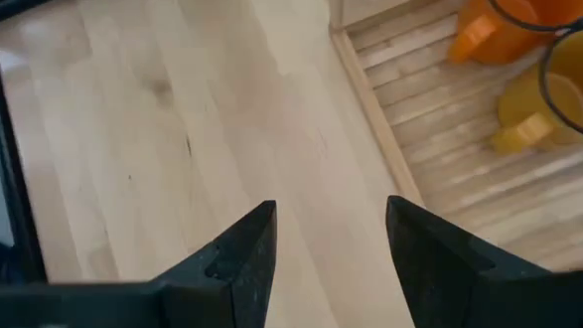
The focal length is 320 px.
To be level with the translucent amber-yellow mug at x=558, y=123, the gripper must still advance 190 mm.
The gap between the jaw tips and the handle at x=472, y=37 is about 312 mm.
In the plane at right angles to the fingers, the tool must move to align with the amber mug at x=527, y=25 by 205 mm to the right and 72 mm up.
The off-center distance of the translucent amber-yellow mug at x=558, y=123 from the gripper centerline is 225 mm to the right.
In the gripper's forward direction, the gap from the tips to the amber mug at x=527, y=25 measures 233 mm.
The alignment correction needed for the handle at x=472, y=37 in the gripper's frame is 166 mm to the right and 62 mm up.
